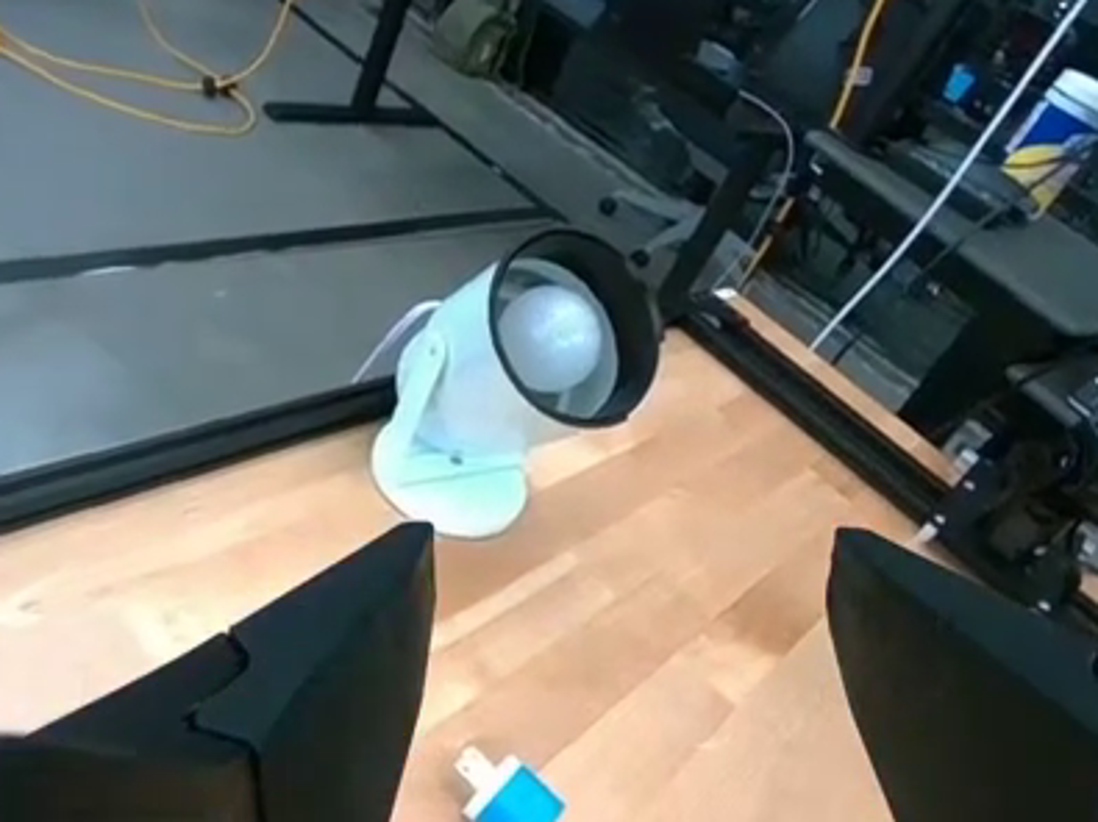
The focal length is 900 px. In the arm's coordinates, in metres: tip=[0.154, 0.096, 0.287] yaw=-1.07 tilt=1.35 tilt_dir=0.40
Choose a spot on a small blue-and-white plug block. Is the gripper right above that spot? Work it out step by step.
Small blue-and-white plug block: at (512, 801)
Where the gripper would land: below the picture
Offset right in the picture ≈ 0.103 m
Offset up in the picture ≈ 0.152 m
Picture right, in the arm's axes = (cos(yaw), sin(yaw)) = (cos(-1.07), sin(-1.07)) = (0.480, -0.877)
Picture up, in the arm's axes = (-sin(yaw), cos(yaw)) = (0.877, 0.480)
Move = offset right × picture right + offset up × picture up = 0.103 × (0.480, -0.877) + 0.152 × (0.877, 0.480) = (0.183, -0.017) m
New position = tip + move = (0.154, 0.096) + (0.183, -0.017) = (0.337, 0.079) m
Length of the move = √(0.183² + (-0.017)²) = 0.184 m
Lined up (within 0.02 m)? 0.184 ≥ 0.02, so no
